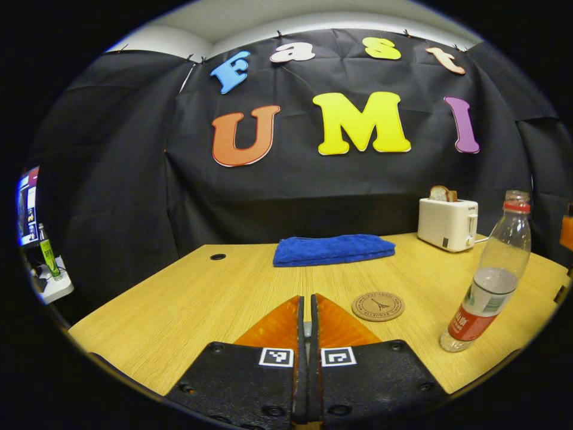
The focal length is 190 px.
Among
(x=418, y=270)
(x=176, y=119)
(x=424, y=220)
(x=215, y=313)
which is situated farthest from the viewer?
(x=176, y=119)

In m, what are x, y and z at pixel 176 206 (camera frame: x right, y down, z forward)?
(-0.513, -0.045, 0.782)

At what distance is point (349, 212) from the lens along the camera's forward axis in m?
0.633

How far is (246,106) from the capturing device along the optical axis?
2.354 feet

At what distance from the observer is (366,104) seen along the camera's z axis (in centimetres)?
56.8

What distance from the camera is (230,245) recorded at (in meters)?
0.731

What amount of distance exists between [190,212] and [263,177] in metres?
0.387

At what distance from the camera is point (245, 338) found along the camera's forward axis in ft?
0.271

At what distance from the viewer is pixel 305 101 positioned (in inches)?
25.33

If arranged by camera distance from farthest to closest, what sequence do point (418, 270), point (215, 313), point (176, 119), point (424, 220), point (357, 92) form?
1. point (176, 119)
2. point (357, 92)
3. point (424, 220)
4. point (418, 270)
5. point (215, 313)

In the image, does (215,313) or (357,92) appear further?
(357,92)

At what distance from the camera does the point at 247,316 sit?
0.915 ft

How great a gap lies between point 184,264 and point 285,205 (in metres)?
0.417

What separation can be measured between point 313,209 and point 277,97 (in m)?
0.580

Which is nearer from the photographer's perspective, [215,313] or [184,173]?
[215,313]

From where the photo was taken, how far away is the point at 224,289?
0.379 meters

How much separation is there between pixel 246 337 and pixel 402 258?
0.475 meters

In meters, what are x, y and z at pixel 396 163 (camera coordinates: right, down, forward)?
(0.379, -0.208, 0.566)

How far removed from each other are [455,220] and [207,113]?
3.543 feet

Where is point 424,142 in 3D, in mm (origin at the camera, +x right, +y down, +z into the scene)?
(492, -311, 518)

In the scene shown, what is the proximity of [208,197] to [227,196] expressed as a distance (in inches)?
3.72

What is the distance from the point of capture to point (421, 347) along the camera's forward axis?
13.8cm

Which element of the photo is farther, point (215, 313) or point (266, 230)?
point (266, 230)
